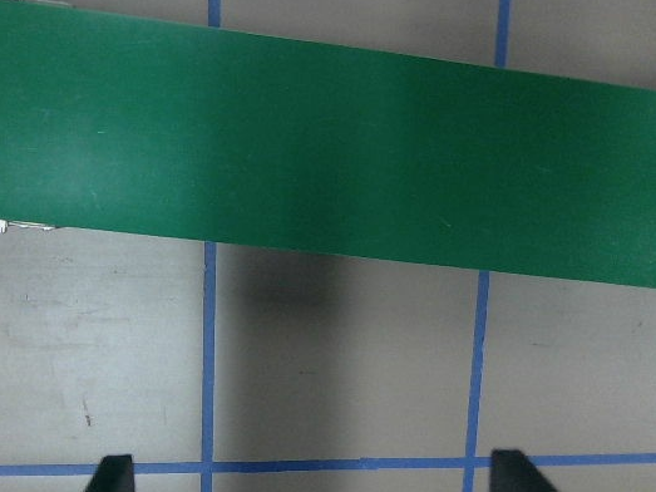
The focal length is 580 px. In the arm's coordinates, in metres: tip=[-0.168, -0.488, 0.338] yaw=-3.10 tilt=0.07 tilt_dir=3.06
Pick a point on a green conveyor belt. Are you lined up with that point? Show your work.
Green conveyor belt: pixel (53, 116)
Where the gripper would land: (249, 278)
Error right in the picture ≈ -0.139 m
Error up in the picture ≈ 0.128 m
Picture right, in the arm's axes = (cos(yaw), sin(yaw)) = (cos(-3.10), sin(-3.10)) = (-0.999, -0.042)
Picture up, in the arm's axes = (-sin(yaw), cos(yaw)) = (0.042, -0.999)
Move = error right * picture right + error up * picture up = -0.139 * (-0.999, -0.042) + 0.128 * (0.042, -0.999) = (0.144, -0.122) m
Target = tip + move = (-0.168, -0.488) + (0.144, -0.122) = (-0.024, -0.610) m
Length of the move = sqrt(0.144^2 + (-0.122)^2) = 0.189 m
Lined up (within 0.02 m)? 0.189 >= 0.02, so no
